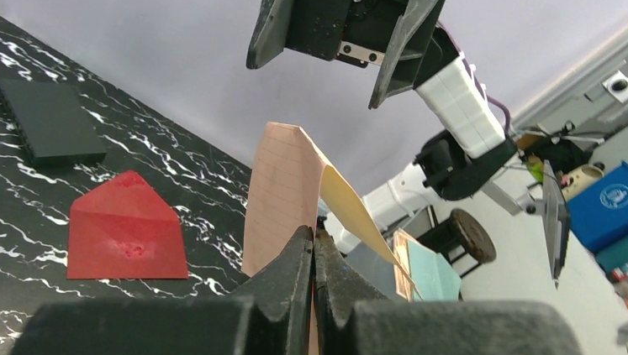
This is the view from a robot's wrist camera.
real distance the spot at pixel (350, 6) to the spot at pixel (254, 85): 56cm
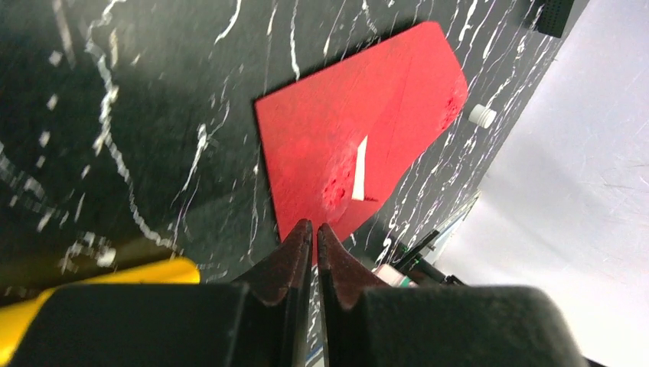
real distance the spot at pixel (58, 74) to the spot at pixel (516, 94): 54cm
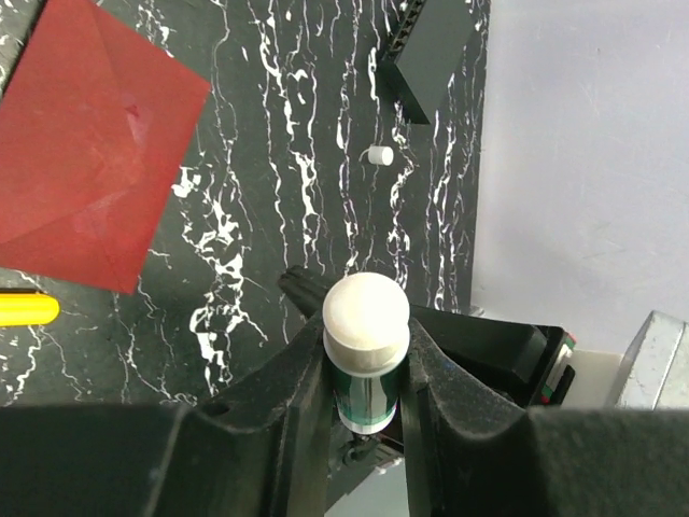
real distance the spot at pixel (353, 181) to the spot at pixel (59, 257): 29cm
